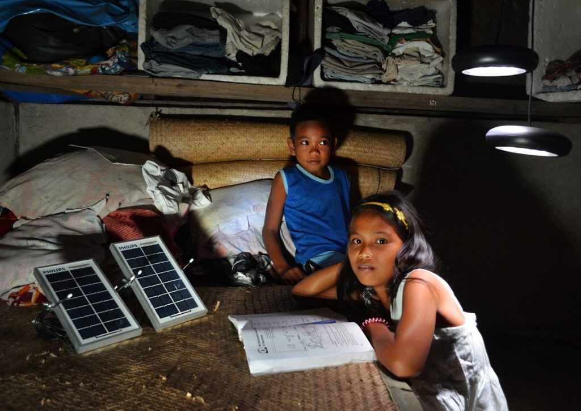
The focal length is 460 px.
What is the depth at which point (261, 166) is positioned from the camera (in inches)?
108

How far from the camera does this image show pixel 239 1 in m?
2.68

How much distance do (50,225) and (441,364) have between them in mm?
1722

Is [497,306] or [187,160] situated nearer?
[187,160]

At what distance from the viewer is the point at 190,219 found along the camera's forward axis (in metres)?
2.51

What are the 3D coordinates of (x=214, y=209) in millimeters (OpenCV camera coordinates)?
(-415, 22, 2496)

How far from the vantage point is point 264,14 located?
2.76 meters

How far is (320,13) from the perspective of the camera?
2.55 metres

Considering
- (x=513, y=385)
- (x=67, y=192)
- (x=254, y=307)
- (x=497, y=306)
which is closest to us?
(x=254, y=307)

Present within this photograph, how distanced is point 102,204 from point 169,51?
87cm

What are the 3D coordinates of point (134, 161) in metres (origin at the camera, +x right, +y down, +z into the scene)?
(-0.83, -0.23, 2.44)

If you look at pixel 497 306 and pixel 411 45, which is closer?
pixel 411 45

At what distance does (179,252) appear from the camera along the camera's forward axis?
2.23 metres

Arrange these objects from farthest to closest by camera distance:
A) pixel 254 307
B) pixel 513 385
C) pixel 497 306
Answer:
pixel 497 306 → pixel 513 385 → pixel 254 307

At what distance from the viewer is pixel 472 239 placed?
10.8ft

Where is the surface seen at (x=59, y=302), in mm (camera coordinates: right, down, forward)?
(-700, 294, 1389)

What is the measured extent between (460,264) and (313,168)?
4.90 feet

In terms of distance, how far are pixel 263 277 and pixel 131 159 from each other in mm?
952

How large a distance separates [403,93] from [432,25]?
0.45 m

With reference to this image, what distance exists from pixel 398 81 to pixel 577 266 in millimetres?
1988

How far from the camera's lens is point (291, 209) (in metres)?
2.51

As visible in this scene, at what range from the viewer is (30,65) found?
2.28 metres
